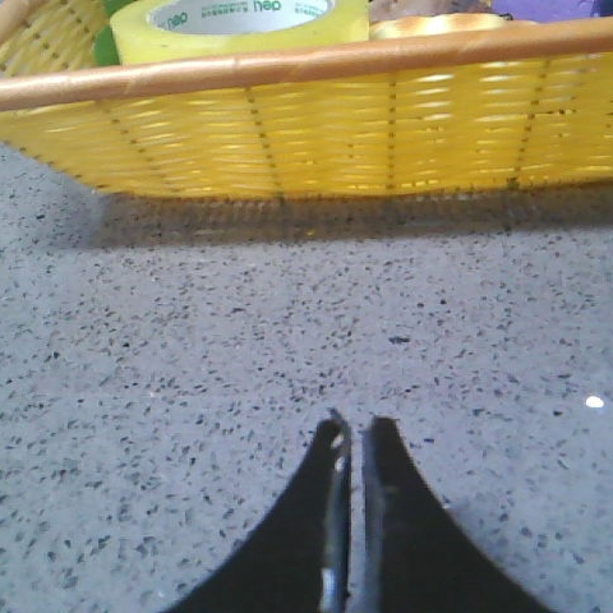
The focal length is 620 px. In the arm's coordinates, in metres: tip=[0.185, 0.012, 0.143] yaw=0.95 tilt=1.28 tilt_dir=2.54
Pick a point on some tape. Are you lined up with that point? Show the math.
Tape: at (156, 31)
Spot straight below the gripper: (368, 566)
Gap right in the picture ≈ -0.071 m
Gap up in the picture ≈ 0.194 m
Picture right, in the arm's axes = (cos(yaw), sin(yaw)) = (cos(0.95), sin(0.95)) = (0.582, 0.813)
Picture up, in the arm's axes = (-sin(yaw), cos(yaw)) = (-0.813, 0.582)
Move = gap right · picture right + gap up · picture up = -0.071 · (0.582, 0.813) + 0.194 · (-0.813, 0.582) = (-0.199, 0.055) m
Goal = tip + move = (0.185, 0.012) + (-0.199, 0.055) = (-0.014, 0.067) m
Length of the move = √((-0.199)² + 0.055²) = 0.206 m
Lined up (within 0.02 m)? 0.206 ≥ 0.02, so no
